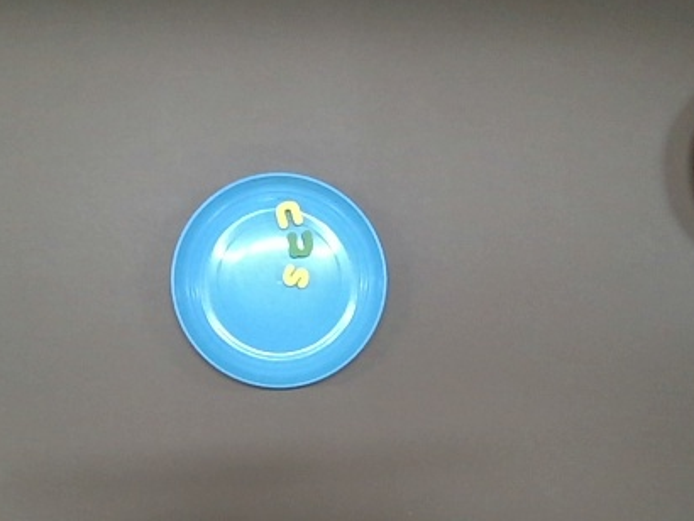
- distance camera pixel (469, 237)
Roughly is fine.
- Approx. 65 centimetres.
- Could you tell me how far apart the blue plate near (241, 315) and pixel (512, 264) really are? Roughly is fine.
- Approx. 27 centimetres.
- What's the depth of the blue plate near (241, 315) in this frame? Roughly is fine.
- Approx. 61 centimetres.
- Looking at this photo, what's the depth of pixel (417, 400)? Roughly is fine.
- Approx. 63 centimetres.
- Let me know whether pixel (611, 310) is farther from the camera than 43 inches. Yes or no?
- No.
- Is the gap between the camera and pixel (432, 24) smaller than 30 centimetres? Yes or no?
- No.
